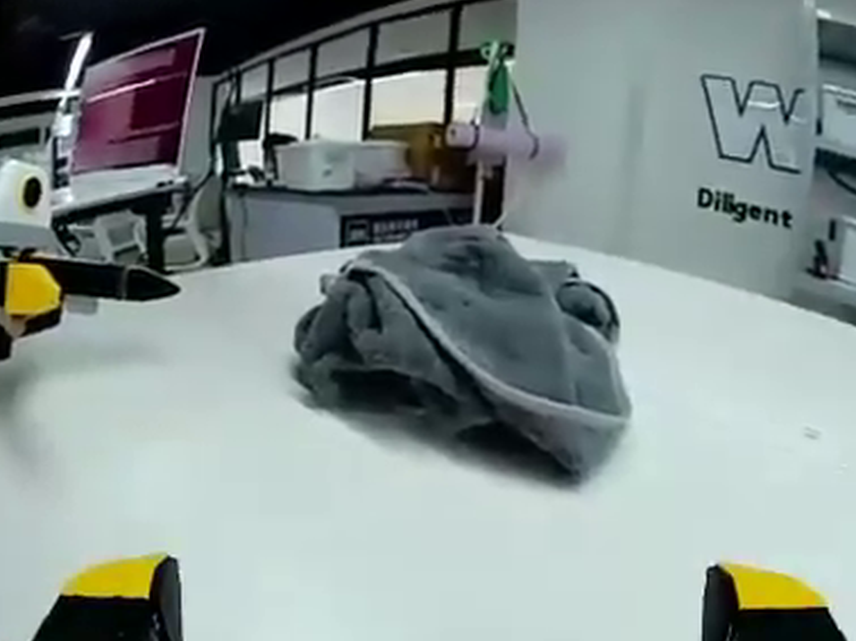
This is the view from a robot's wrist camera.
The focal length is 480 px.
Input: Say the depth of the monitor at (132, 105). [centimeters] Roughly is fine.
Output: roughly 61 centimeters
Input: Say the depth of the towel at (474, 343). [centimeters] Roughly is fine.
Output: roughly 27 centimeters
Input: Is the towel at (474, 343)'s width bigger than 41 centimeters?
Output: no
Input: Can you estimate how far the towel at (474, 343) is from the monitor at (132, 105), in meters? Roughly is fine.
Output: roughly 0.76 meters
